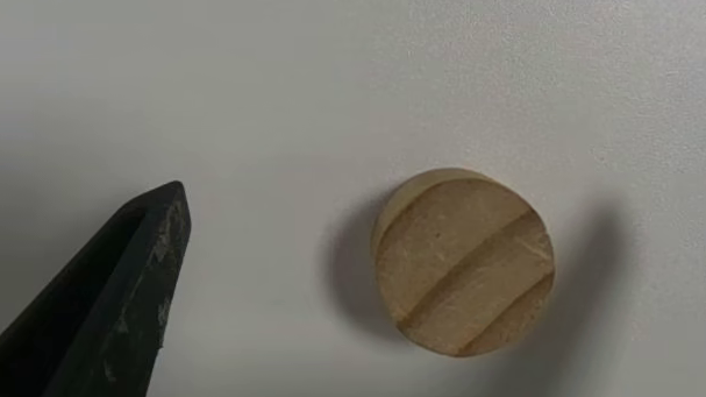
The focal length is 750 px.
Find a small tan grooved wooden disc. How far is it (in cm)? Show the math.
Pixel: (463, 263)
Opposite edges: (444, 169), (481, 353)
Size in pixels = √((481 - 444)² + (353 - 169)²) = 188 px
Real size ≈ 3.3 cm
Distance from the camera = focal length · real size / size in pixels = 750 · 3.3 / 188 = 13.2 cm
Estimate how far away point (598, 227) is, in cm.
15.4
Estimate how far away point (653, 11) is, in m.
0.15
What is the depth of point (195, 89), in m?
0.14
